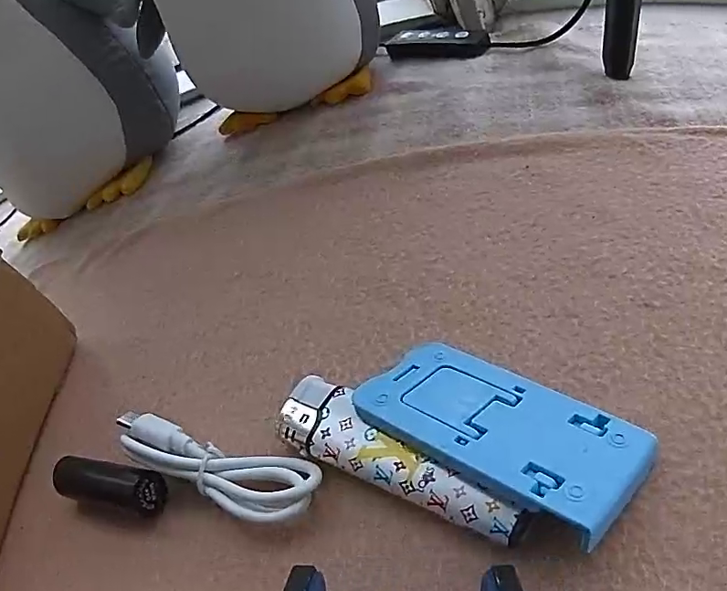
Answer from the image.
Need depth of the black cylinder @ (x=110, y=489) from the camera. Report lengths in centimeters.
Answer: That's 17 cm.
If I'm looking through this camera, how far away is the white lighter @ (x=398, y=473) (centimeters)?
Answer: It's roughly 14 cm from the lens.
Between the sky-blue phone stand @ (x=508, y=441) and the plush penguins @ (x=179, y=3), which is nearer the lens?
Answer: I'd say the sky-blue phone stand.
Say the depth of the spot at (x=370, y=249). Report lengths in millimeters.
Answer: I'd estimate 221 mm.
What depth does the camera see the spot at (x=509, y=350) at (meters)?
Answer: Its depth is about 0.17 m.
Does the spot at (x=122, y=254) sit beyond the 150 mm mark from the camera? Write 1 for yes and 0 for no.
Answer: 1
